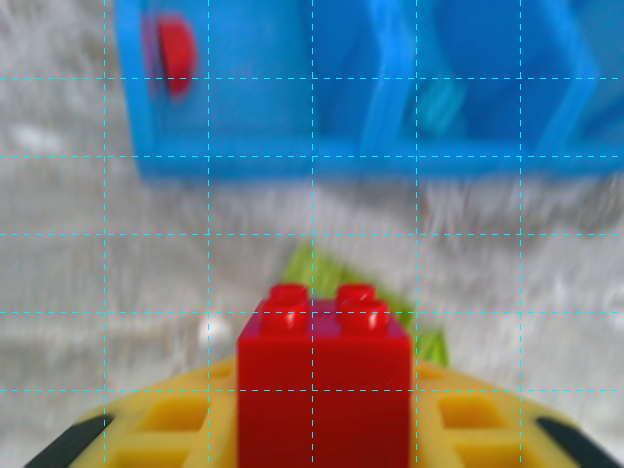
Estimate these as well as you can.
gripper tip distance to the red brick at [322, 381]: 1 inch
